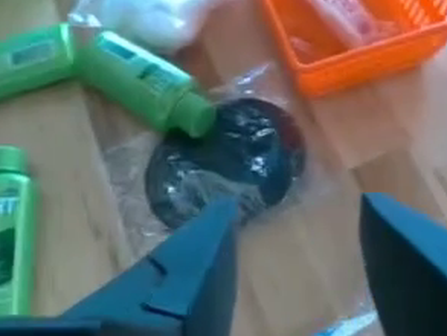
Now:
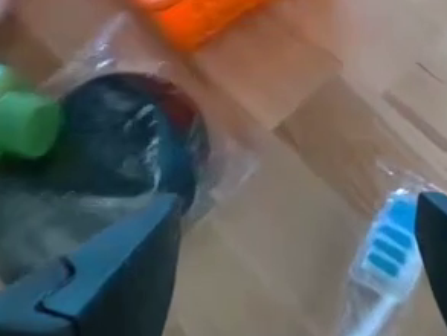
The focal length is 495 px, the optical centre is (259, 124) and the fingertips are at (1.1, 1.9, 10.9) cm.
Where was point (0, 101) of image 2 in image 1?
[185, 97]
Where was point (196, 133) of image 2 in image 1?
[297, 155]
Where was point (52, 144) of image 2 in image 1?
[205, 132]
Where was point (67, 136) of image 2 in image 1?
[215, 130]
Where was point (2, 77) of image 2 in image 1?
[189, 81]
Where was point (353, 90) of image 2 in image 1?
[413, 161]
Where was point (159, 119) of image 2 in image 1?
[276, 139]
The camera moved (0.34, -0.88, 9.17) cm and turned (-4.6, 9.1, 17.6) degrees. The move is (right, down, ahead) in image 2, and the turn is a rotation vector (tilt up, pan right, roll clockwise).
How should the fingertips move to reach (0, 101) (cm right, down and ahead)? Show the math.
Same point in image 1: (185, 97)
Lens distortion: small
Without the rotation = (185, 97) rotated by (4.6, -9.1, -17.6) degrees = (91, 93)
Parallax in x = 91 - 0 = 91 px
Pixels from centre = 91 - 259 = -168 px
Depth = (focal length * move right - pixels from centre * move ahead) / parallax = (495 * 0.34 - (-168) * 9.17) / 91 = (168.3 - (-1540.56)) / 91 = 1708.86 / 91 = 18.8 cm
Right of the camera = (x - centre x) * depth / focal length = (0 - 259) * 18.8 / 495 = -9.8 cm
Down from the camera = (y - centre y) * depth / focal length = (101 - 124) * 18.8 / 495 = -0.9 cm
Offset = (right, down, depth) - fingertips = (-9.8, -0.9, 18.8) - (1.1, 1.9, 10.9) = (-10.9, -2.8, 7.9) cm
Between the fingers? no
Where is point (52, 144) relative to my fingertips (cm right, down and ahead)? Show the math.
Same point in image 1: (205, 132)
Lens distortion: small
Without the rotation = (205, 132) rotated by (4.6, -9.1, -17.6) degrees = (124, 121)
Parallax in x = 124 - 52 = 72 px
Pixels from centre = 124 - 259 = -135 px
Depth = (focal length * move right - pixels from centre * move ahead) / parallax = (495 * 0.34 - (-135) * 9.17) / 72 = (168.3 - (-1237.95)) / 72 = 1406.25 / 72 = 19.5 cm
Right of the camera = (x - centre x) * depth / focal length = (52 - 259) * 19.5 / 495 = -8.2 cm
Down from the camera = (y - centre y) * depth / focal length = (144 - 124) * 19.5 / 495 = 0.8 cm
Offset = (right, down, depth) - fingertips = (-8.2, 0.8, 19.5) - (1.1, 1.9, 10.9) = (-9.3, -1.1, 8.6) cm
Between the fingers? no
